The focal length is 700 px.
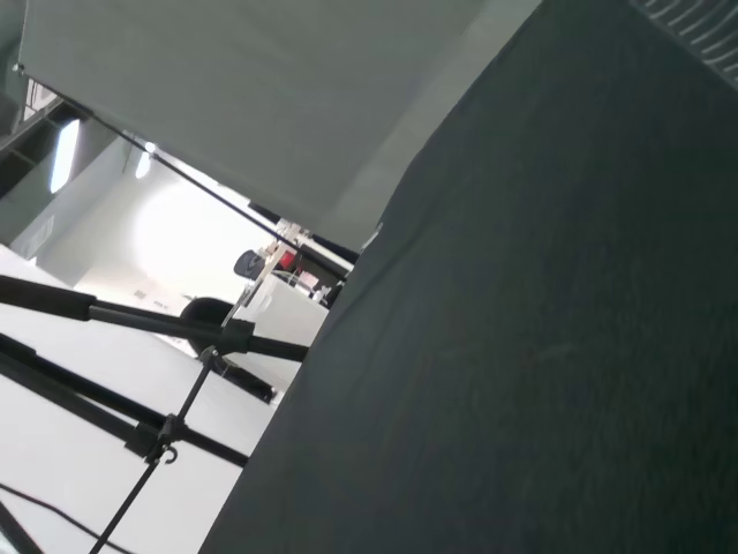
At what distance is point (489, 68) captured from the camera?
782 millimetres

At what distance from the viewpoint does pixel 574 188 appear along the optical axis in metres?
0.30

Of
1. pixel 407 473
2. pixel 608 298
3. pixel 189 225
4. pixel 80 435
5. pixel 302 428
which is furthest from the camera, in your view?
pixel 189 225

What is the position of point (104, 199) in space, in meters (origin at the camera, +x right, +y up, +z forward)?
(-2.628, 0.779, 6.969)

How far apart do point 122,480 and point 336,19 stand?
4.753 ft

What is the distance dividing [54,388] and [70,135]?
269.64 inches

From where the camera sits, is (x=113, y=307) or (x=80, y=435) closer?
(x=113, y=307)

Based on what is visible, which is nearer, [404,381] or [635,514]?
[635,514]

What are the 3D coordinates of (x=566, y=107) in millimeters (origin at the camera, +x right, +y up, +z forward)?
(107, 94, 389)

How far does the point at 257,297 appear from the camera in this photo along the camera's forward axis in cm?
270.7

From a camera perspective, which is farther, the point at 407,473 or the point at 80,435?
the point at 80,435

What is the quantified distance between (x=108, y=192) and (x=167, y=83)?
5.57 m

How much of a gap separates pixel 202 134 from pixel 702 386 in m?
1.86

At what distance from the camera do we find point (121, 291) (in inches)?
266.66

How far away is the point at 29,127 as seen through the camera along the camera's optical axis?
6893 mm

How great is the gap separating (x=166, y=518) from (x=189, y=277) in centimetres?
498.3

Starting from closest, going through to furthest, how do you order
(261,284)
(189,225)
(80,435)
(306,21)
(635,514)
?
(635,514)
(306,21)
(80,435)
(261,284)
(189,225)

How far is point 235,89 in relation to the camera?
1753mm

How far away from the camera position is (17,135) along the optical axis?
6834 millimetres

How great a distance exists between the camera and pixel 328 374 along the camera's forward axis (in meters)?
0.56

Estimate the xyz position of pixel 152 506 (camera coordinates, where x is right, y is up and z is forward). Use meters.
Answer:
(-0.658, -0.686, 2.135)

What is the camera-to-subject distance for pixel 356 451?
35.6 centimetres

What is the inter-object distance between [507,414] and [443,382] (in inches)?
2.95
